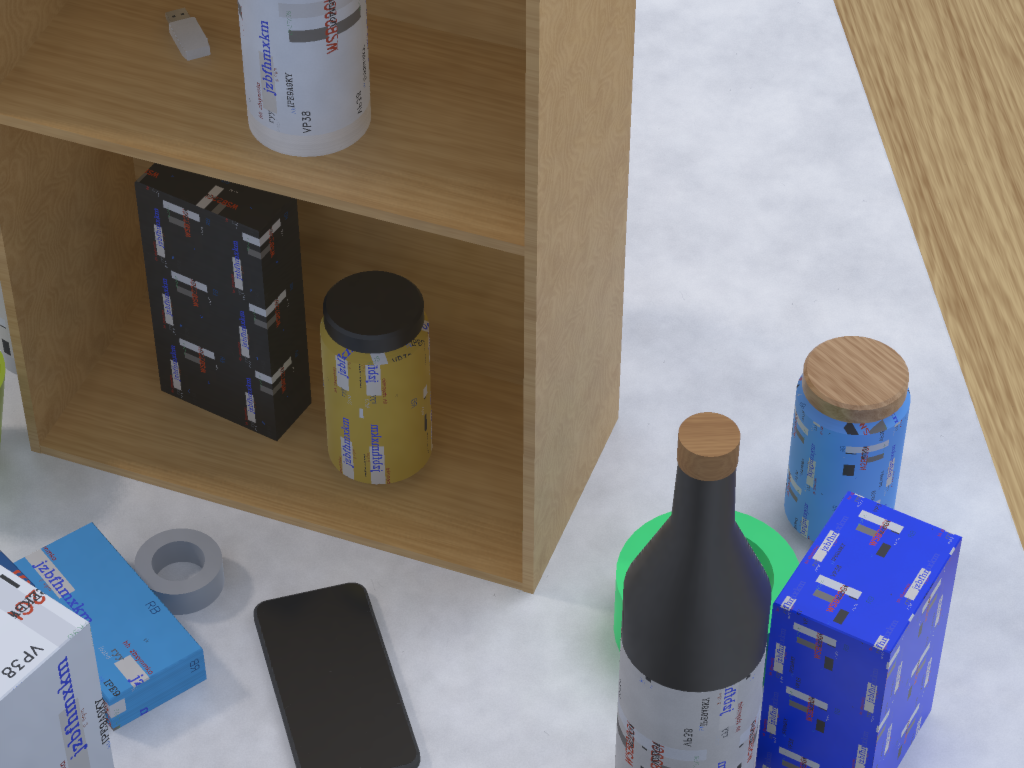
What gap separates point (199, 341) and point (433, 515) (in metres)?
0.182

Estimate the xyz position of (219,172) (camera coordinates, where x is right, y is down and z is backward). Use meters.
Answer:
(-0.160, -0.115, -1.470)

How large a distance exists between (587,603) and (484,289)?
0.214 m

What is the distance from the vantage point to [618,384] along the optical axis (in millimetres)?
1700

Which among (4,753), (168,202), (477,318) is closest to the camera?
(4,753)

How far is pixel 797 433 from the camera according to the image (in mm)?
1601

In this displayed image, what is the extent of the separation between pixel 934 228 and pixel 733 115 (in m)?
1.281

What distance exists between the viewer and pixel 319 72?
143.6 centimetres

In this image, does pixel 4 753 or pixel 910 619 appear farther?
pixel 910 619

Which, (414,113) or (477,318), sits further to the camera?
(477,318)

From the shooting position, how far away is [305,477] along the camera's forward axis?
167.8 centimetres

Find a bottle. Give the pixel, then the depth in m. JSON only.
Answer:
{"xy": [694, 620], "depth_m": 1.346}

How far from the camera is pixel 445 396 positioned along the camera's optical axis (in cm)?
172.8

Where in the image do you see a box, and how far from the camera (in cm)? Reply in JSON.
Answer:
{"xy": [121, 623], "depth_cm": 156.6}

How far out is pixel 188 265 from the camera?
163.0cm

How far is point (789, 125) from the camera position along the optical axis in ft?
6.338

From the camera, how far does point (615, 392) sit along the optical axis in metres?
1.697

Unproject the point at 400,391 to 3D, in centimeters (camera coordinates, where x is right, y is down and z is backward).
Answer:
(-6.7, 0.4, -161.4)

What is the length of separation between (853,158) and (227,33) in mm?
540
